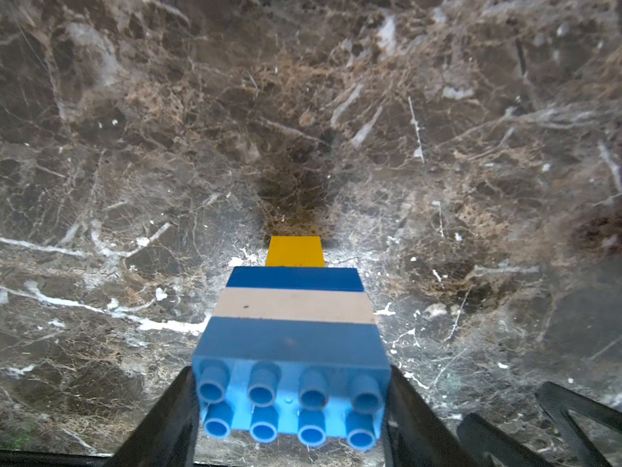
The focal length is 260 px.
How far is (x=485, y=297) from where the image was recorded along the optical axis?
0.635 feet

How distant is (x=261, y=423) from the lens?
0.08m

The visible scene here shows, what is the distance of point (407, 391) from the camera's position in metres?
0.08

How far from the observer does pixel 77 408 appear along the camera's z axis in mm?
223

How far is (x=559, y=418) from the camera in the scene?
19.1cm

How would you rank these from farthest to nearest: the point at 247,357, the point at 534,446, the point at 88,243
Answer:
the point at 534,446, the point at 88,243, the point at 247,357

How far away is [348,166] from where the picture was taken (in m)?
0.16

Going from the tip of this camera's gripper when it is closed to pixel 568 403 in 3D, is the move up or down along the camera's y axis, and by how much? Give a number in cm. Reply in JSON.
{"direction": "down", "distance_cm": 5.5}

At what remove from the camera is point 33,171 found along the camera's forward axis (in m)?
0.15

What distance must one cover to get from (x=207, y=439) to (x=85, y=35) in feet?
1.00

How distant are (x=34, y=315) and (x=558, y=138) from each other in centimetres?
37.0

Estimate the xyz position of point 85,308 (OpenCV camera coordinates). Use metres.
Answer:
(-0.172, 0.053, 0.185)

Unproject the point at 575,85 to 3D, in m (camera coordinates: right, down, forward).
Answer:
(0.136, -0.072, 0.148)

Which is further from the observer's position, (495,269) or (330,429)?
(495,269)

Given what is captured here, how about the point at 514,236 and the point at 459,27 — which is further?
the point at 514,236

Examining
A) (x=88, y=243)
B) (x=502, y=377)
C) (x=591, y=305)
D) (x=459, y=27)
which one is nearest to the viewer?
(x=459, y=27)

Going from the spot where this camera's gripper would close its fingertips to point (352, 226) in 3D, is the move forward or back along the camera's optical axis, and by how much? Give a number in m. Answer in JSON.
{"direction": "forward", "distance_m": 0.076}

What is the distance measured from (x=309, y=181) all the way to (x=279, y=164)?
20 millimetres

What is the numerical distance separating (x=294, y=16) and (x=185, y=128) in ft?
0.26

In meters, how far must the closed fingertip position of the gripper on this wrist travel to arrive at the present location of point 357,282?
0.05

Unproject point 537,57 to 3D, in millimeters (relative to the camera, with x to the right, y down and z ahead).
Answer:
(113, -83, 142)

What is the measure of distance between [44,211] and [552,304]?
35.1cm

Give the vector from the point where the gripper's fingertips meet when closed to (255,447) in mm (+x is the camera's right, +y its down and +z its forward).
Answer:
(-46, 142, 152)

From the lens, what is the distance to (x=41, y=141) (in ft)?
0.47

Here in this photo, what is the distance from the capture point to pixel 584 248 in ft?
0.60

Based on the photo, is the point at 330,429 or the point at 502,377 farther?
the point at 502,377

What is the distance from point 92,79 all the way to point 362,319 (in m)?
0.18
